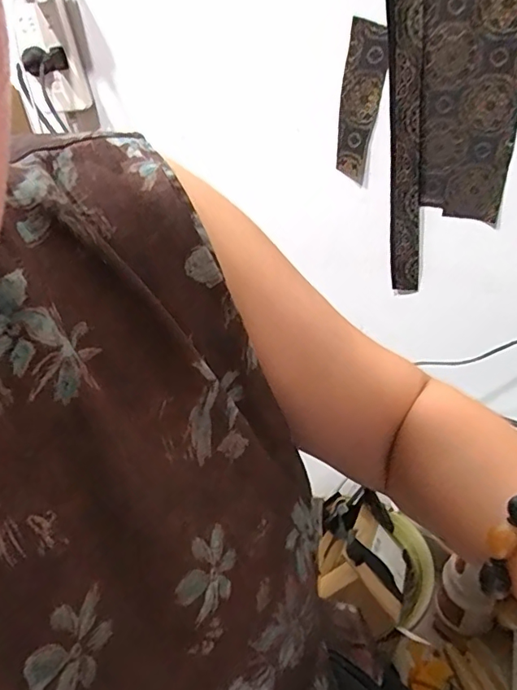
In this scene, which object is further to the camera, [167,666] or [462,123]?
[462,123]

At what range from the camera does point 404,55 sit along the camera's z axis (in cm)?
56.3

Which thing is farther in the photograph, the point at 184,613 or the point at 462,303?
the point at 462,303

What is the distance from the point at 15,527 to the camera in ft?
0.53

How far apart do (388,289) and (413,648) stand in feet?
2.38

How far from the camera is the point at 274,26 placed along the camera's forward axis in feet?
2.08

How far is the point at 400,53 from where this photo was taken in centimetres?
56.3

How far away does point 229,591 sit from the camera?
219 mm

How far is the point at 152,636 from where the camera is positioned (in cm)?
19.9

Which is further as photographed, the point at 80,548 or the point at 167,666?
the point at 167,666

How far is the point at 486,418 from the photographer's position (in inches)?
11.68

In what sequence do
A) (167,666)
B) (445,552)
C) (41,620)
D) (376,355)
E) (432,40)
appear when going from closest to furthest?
(41,620)
(167,666)
(376,355)
(432,40)
(445,552)

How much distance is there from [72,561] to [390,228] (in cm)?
59.9

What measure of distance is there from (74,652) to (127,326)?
0.12 meters

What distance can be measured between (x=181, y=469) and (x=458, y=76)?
537 millimetres

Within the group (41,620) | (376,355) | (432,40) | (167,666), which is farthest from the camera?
(432,40)

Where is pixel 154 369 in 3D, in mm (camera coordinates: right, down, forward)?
(-42, 10, 207)

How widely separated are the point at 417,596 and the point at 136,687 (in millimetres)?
795

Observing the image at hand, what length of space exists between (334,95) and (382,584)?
687mm

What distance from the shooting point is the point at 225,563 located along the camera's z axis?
8.66 inches

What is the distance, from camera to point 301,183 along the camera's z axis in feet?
2.32

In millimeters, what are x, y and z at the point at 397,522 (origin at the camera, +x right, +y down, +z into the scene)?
(249, 319, 917)

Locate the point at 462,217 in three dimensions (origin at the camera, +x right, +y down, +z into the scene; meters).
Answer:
(0.253, -0.158, 0.634)
